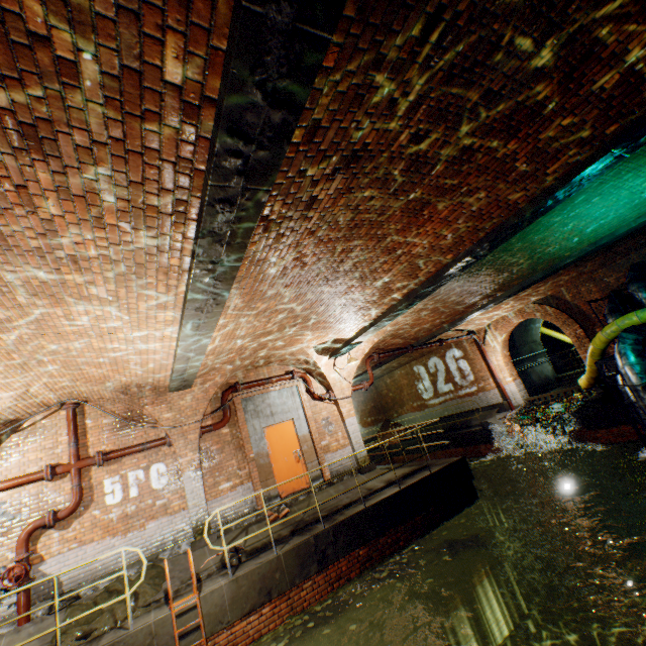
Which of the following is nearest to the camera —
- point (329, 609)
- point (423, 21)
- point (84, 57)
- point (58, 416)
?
point (84, 57)

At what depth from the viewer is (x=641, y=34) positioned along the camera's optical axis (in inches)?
126

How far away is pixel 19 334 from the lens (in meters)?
4.75

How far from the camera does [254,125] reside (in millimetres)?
2373

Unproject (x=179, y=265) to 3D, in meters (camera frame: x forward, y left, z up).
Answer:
(3.92, 1.74, 0.69)

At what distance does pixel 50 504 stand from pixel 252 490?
4742mm

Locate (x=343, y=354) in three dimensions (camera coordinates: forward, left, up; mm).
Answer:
(11180, -716, -1101)

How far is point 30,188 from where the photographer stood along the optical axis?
2.71 metres

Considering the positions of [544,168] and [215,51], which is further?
[544,168]

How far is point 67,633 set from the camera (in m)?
6.04

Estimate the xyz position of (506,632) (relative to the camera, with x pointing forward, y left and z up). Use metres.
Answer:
(8.59, -4.87, -8.23)

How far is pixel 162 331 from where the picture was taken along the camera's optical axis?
550 centimetres

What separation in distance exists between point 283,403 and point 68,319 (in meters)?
7.12

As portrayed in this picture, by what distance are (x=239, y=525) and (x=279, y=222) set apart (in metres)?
8.57

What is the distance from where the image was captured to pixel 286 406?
1083cm

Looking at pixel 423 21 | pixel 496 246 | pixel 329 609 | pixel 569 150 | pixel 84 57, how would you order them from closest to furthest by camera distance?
pixel 84 57 → pixel 423 21 → pixel 569 150 → pixel 496 246 → pixel 329 609

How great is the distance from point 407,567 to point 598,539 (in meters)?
8.35

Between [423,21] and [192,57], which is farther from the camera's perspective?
[423,21]

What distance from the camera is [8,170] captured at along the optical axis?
254 cm

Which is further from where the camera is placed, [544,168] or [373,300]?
[373,300]

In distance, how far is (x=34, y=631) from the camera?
250 inches

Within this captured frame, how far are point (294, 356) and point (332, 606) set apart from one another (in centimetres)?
641

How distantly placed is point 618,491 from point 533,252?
8.98m
